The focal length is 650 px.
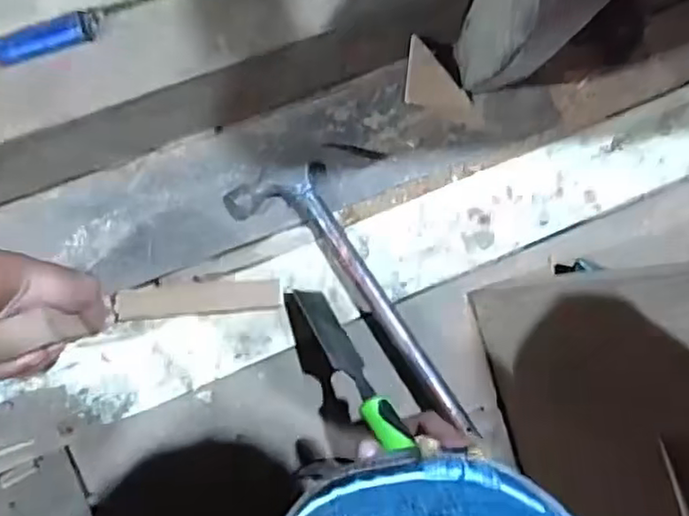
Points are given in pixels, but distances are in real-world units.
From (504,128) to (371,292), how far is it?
21.7 centimetres

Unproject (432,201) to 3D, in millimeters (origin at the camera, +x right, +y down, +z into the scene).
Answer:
(88, -57, 651)

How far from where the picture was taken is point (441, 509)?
214mm

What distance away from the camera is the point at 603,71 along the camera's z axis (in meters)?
0.664

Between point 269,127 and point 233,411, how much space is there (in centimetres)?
27.5

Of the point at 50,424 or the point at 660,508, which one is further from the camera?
the point at 50,424

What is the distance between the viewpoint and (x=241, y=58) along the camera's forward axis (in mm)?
522

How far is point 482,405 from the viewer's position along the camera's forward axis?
64.6 centimetres

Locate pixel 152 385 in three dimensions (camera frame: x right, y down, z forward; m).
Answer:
(-0.179, 0.120, 0.620)

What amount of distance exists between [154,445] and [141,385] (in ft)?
0.192

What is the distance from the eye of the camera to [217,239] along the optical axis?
637 millimetres

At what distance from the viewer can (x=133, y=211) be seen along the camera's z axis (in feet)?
2.043

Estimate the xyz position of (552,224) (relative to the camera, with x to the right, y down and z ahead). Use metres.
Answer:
(0.212, -0.034, 0.654)

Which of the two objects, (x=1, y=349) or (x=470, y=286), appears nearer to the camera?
(x=1, y=349)

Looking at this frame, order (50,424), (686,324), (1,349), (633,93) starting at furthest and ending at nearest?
(633,93) > (50,424) > (1,349) > (686,324)

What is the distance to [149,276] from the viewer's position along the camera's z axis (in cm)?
63.1

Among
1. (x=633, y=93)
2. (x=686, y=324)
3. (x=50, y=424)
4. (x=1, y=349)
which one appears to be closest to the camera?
(x=686, y=324)

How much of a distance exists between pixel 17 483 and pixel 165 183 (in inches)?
12.16

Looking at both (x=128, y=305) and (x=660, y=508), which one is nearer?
(x=660, y=508)

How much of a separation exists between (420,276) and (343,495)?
431 millimetres

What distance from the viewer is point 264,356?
63.0 centimetres

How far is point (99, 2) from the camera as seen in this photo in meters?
0.502

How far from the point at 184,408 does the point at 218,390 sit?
0.113ft
